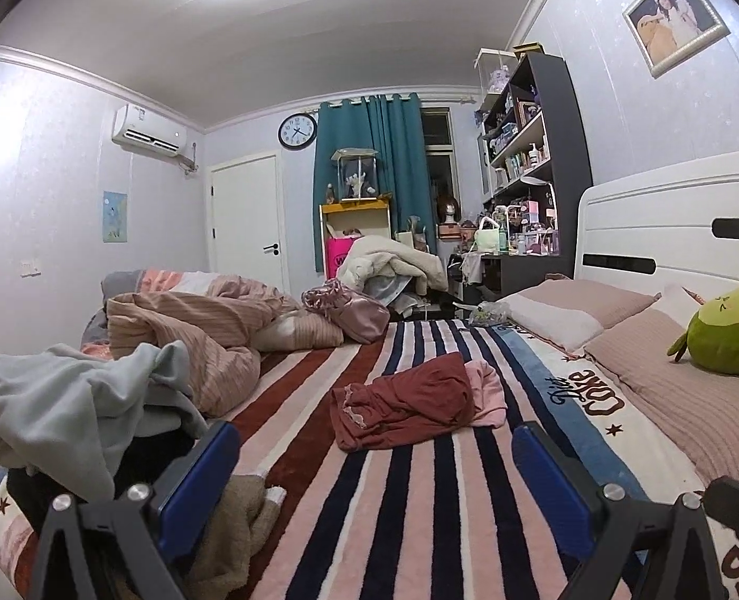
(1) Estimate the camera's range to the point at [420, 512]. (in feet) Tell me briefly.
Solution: 1.1 feet or so.
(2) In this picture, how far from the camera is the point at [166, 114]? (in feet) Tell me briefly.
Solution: Somewhere near 7.7 feet.
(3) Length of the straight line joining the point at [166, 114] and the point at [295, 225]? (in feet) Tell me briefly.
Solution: roughly 6.1 feet
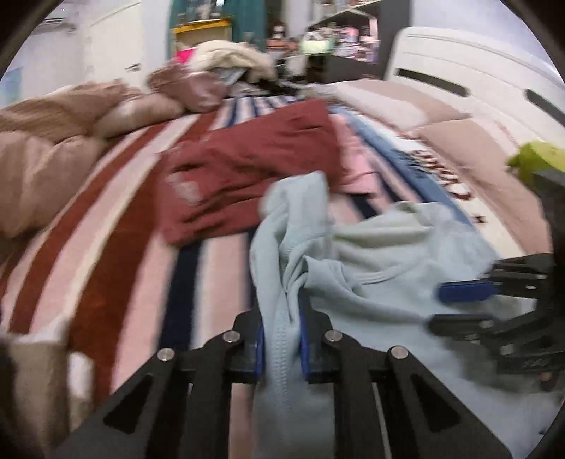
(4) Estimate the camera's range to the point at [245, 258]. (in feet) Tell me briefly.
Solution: 0.7 feet or so.
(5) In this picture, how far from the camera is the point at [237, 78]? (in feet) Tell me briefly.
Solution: Somewhere near 3.9 feet.
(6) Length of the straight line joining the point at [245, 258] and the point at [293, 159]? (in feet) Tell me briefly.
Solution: roughly 0.4 feet
